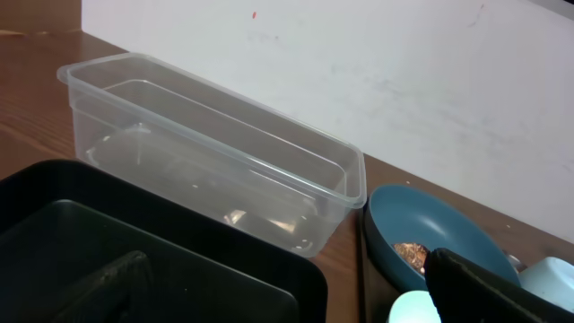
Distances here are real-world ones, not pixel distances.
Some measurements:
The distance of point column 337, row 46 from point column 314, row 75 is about 0.07m.
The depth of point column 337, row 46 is 0.54m.
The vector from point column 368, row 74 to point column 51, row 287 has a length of 0.53m.
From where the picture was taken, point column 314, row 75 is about 0.57m away.
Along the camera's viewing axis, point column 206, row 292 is 0.25m out.
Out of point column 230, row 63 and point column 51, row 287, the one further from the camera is point column 230, row 63.
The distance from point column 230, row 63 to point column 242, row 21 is 0.08m.
